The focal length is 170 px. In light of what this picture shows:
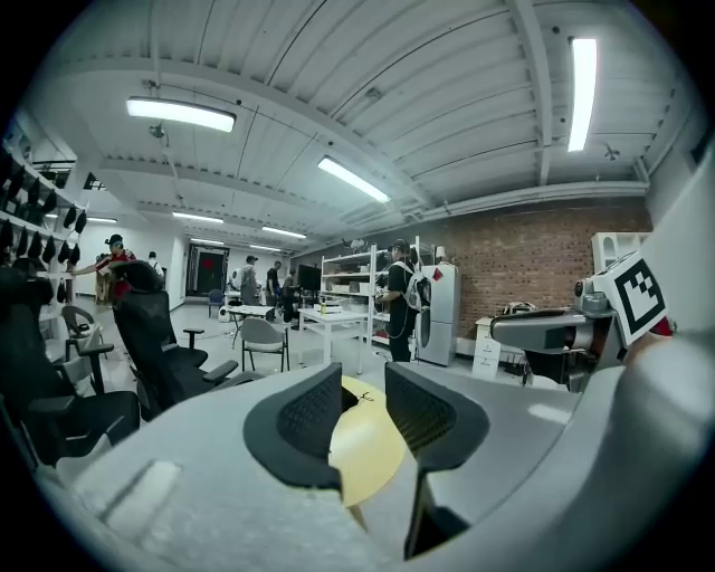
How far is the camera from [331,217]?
11.799 feet

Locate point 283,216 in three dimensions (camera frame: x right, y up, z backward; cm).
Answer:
(-194.2, 164.1, -389.1)

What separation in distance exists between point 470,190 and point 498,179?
1.677 feet

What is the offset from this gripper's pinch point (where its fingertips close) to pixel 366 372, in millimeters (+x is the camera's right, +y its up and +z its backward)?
(81, -1167, -1975)

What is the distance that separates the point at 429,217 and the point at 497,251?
129.4 cm

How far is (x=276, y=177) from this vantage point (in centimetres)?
238.3

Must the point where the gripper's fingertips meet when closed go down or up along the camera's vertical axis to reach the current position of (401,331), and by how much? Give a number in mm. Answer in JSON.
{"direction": "down", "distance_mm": 468}

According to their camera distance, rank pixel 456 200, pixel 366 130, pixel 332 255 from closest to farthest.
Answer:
pixel 366 130
pixel 456 200
pixel 332 255

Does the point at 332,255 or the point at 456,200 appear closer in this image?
the point at 456,200

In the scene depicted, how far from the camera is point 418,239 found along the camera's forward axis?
259.8 centimetres

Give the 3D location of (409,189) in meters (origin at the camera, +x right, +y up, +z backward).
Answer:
(0.751, 1.406, -2.346)

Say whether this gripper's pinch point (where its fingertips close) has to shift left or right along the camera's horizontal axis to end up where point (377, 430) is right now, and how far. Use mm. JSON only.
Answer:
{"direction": "right", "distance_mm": 40}

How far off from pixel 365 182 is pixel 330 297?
2983mm

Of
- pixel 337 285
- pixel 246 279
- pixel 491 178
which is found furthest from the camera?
pixel 337 285

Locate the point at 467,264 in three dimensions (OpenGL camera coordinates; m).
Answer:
(1.804, 0.285, -2.561)

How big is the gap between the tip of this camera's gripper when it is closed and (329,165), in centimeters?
213.1

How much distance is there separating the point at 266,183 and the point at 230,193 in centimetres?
92.5

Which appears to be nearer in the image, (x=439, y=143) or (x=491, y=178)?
(x=439, y=143)

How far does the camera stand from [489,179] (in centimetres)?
195.8

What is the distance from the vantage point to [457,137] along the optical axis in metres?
1.43

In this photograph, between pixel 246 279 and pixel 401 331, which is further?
pixel 246 279

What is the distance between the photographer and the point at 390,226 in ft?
12.02

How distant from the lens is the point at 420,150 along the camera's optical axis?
1.75m

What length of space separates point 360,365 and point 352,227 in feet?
9.81

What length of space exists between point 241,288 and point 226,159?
2546mm

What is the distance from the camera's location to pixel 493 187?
210.3cm

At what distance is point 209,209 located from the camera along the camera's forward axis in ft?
10.38
